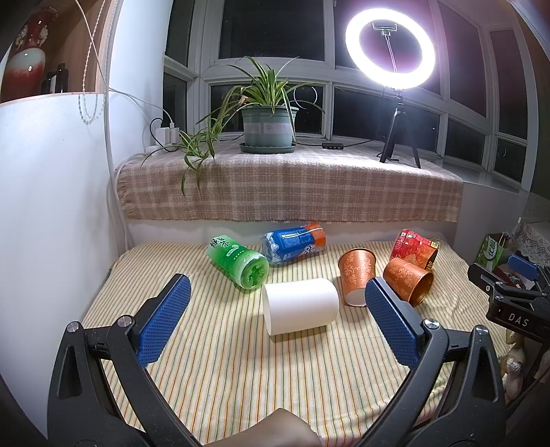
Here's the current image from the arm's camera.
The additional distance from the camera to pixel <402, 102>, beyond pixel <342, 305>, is 11 centimeters.
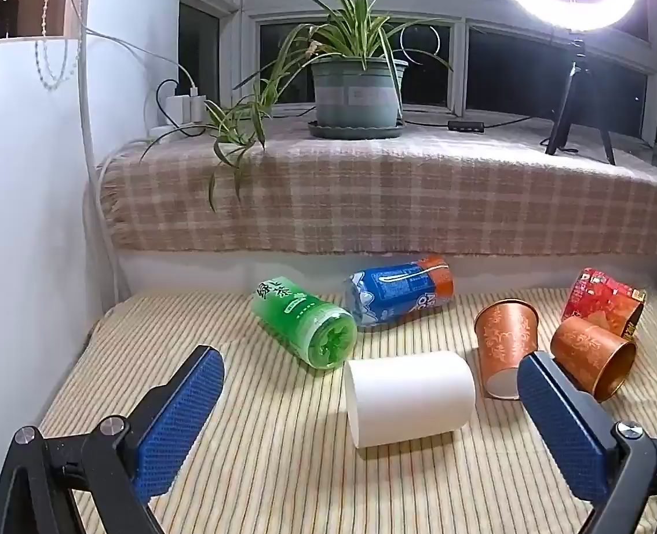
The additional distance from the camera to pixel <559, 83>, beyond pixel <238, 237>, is 47 centimeters.
